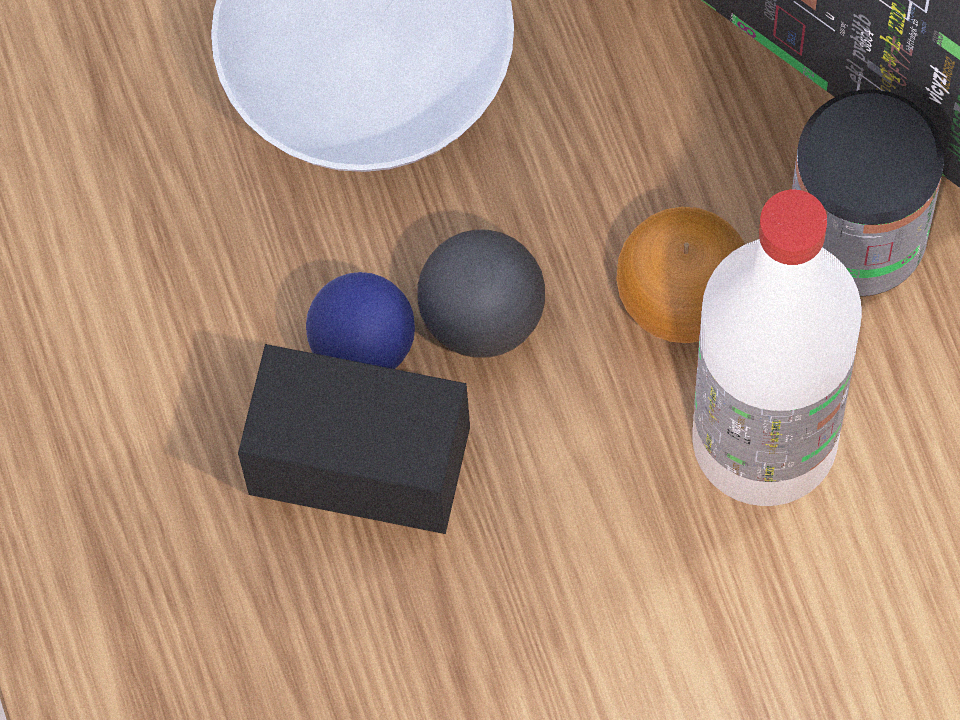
1. Exceeds 0.06 m in width: the box? (yes/no)
Yes.
2. Determine whether the ball at [481, 293] is wider than 0.16 m. (yes/no)
No.
